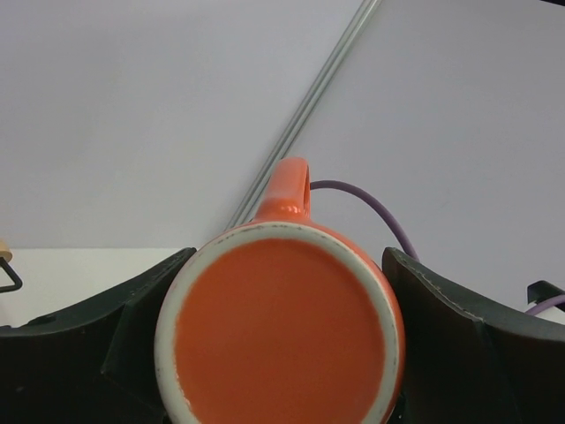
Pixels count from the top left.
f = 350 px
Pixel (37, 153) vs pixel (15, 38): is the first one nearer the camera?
No
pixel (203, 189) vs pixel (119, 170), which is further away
My answer is pixel (203, 189).
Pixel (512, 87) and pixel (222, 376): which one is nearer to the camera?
Pixel (222, 376) is closer.
